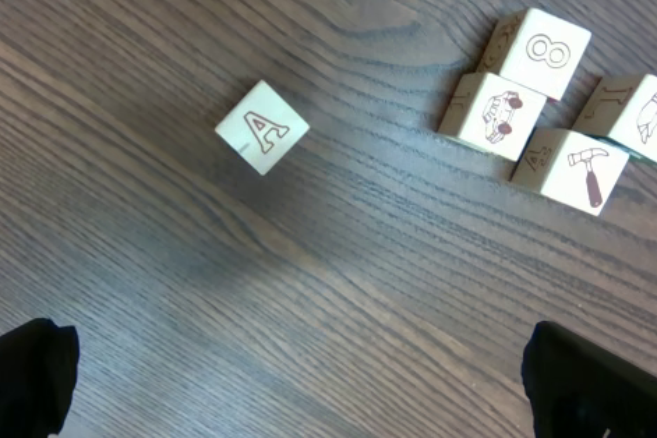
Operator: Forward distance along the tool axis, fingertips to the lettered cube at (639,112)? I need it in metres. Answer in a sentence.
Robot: Ignoring sideways offset, the lettered cube at (639,112) is ahead of the fingertips along the approach axis by 0.118 m.
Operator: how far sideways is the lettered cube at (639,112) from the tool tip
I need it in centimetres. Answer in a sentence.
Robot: I need to move sideways to line up with the lettered cube at (639,112), and the move is 15.4 cm right.
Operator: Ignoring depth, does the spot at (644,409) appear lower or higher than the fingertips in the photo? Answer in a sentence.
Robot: In the photo, the spot at (644,409) appears lower than the fingertips.
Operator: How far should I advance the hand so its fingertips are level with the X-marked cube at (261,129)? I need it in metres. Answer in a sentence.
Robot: Depth-wise, along the approach, the X-marked cube at (261,129) lies in front of the fingers by 0.114 m.
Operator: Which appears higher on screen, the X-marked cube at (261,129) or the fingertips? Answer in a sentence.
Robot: In the 2D image, the X-marked cube at (261,129) appears higher than the fingertips.
